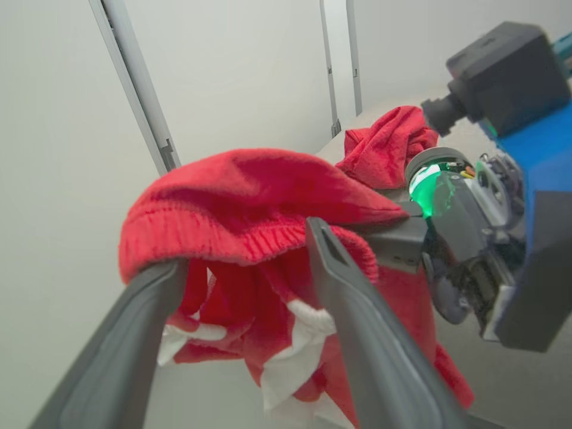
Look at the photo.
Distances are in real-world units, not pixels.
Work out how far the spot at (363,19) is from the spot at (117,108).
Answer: 121.8 centimeters
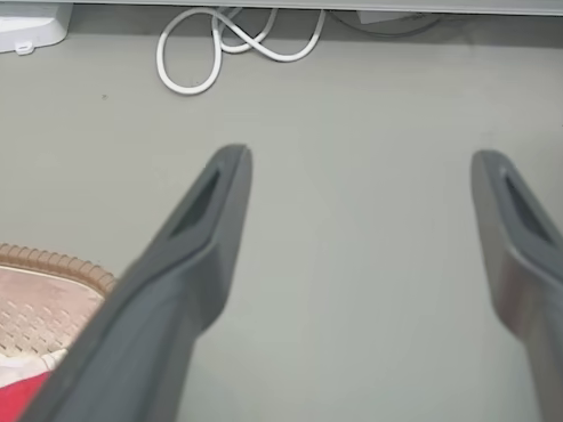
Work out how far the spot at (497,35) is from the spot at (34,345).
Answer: 56.1 centimeters
